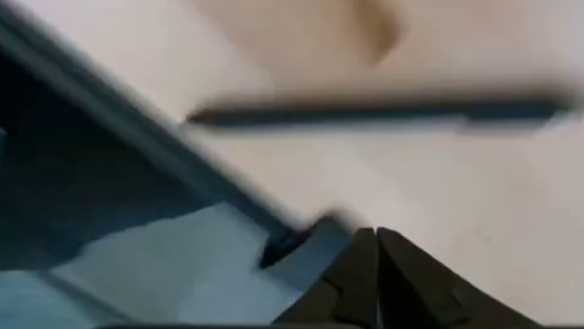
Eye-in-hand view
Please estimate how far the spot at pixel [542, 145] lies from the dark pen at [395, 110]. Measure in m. 0.055 metres
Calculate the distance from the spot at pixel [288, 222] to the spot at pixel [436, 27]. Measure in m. 0.101 metres
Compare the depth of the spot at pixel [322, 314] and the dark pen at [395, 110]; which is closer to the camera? The spot at pixel [322, 314]
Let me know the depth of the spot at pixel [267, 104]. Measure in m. 0.147 metres
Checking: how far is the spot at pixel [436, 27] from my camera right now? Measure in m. 0.120 metres
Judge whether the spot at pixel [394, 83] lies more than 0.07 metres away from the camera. Yep
